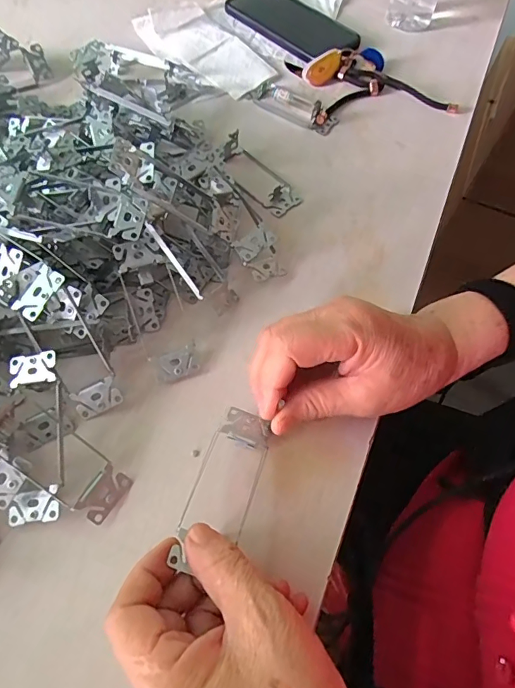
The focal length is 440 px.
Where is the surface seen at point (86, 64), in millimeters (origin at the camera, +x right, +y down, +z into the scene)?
(-177, -289, 459)

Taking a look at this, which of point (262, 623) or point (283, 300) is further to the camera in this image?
point (283, 300)

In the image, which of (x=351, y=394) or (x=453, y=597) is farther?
(x=453, y=597)

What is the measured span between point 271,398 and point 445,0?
59.0 centimetres

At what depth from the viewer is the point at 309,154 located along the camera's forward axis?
44.7cm

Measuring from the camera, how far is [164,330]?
0.342 meters

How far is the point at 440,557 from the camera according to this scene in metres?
0.332

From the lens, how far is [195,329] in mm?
346

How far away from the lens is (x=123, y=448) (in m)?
0.302

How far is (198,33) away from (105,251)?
344mm

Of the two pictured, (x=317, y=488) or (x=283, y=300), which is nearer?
(x=317, y=488)

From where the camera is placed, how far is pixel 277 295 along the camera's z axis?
1.183 feet

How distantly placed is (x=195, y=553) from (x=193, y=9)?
0.587 meters

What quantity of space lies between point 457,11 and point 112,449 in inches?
25.80

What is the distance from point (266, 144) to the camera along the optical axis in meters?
0.442

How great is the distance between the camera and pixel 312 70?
483mm

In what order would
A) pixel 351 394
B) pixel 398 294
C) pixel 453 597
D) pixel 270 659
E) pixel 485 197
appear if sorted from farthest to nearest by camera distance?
pixel 485 197, pixel 398 294, pixel 453 597, pixel 351 394, pixel 270 659

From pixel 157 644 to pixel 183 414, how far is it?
143 mm

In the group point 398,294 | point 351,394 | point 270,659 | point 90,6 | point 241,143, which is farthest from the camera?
point 90,6

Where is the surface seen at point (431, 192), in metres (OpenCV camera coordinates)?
(0.165, -0.142, 0.418)

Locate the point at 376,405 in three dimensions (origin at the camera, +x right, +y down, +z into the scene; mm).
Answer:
(73, 38, 273)

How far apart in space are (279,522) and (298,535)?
0.014 metres

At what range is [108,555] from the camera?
27.0 centimetres
